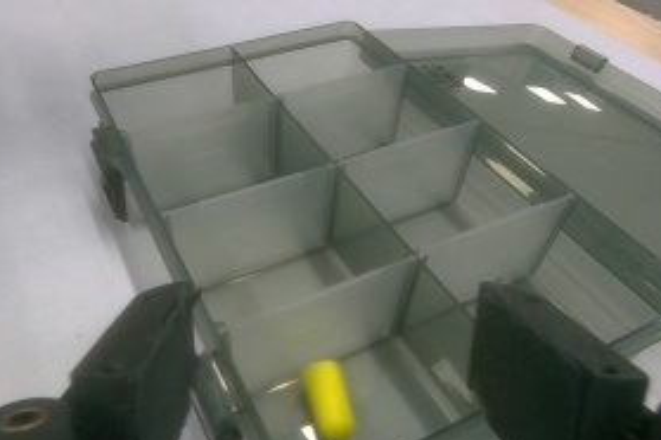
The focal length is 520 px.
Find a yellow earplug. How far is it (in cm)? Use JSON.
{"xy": [325, 391], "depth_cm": 15.9}
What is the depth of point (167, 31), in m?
0.33
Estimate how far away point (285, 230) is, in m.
0.19
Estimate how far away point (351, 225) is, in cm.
18.3
